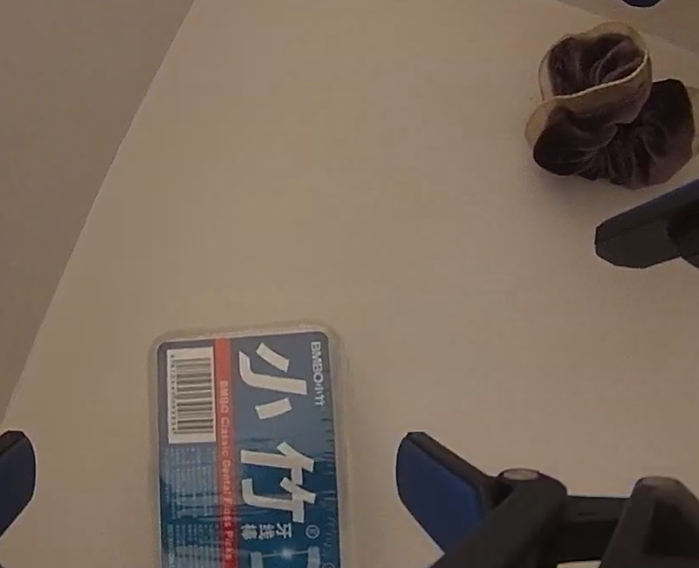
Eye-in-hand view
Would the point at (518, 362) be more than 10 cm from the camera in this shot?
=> Yep
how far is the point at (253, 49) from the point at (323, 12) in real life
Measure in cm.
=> The distance is about 3.3 cm.
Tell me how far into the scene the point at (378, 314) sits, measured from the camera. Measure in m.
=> Looks like 0.204 m.
